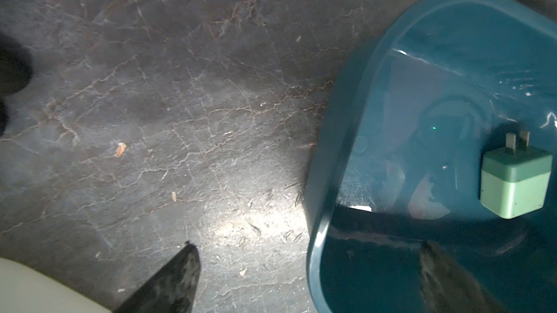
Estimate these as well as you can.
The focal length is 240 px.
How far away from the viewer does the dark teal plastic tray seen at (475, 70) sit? Approximately 17.1 centimetres.
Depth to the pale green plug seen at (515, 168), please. Estimated at 17.6 centimetres.
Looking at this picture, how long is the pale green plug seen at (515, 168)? 6.7 centimetres or so.
